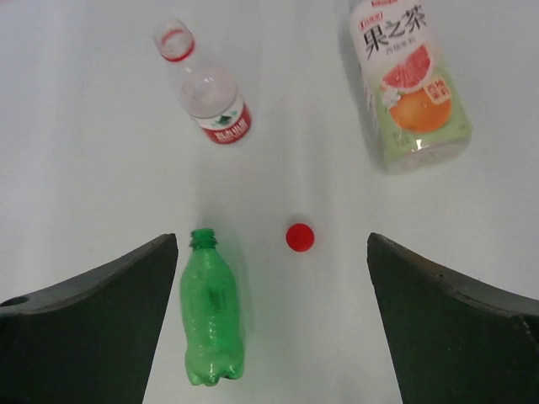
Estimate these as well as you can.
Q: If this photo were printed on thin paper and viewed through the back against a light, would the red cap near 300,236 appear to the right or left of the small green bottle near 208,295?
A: left
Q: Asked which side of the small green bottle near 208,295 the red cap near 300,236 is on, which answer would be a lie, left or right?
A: left
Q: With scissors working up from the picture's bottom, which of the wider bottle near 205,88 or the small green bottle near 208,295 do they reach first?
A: the small green bottle
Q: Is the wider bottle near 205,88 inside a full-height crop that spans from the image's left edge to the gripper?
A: yes
